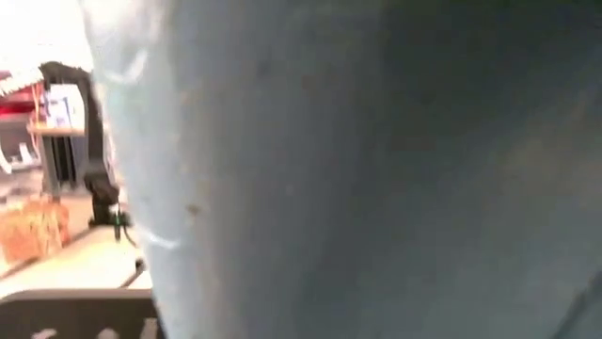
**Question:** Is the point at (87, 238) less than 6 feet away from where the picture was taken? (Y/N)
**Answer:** N.

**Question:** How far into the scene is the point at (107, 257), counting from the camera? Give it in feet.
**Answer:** 7.8 feet.

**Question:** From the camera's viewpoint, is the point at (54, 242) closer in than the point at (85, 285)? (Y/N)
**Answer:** N.

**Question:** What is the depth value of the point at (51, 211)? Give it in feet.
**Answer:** 8.0 feet.

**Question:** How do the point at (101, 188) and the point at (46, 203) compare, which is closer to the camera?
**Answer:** The point at (101, 188).

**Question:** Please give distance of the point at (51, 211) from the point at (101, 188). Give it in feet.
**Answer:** 7.4 feet.

